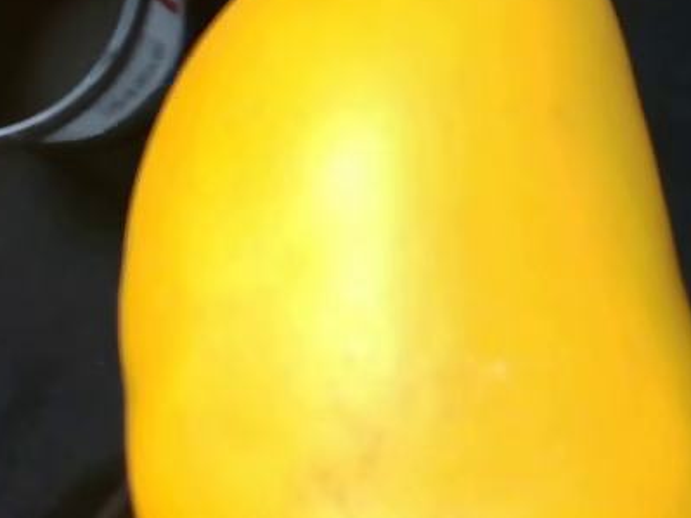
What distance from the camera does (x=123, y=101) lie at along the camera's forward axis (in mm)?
291

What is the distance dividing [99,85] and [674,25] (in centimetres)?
19.5

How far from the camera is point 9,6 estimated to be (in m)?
0.333

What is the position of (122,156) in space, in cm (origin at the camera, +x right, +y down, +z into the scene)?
(-7.4, -3.4, 35.4)

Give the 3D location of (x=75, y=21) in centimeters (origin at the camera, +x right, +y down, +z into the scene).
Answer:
(-8.6, -7.5, 34.1)

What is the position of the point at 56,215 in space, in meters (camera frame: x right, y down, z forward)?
(-0.095, -0.014, 0.355)

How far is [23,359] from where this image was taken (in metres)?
0.358

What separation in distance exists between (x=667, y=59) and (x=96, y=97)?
19.1cm

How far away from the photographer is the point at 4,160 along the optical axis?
1.163 ft

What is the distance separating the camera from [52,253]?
35.6 cm

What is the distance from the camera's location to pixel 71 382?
358mm

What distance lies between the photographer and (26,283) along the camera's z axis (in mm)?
356

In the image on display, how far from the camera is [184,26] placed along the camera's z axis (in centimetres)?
31.0

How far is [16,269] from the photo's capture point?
14.02 inches
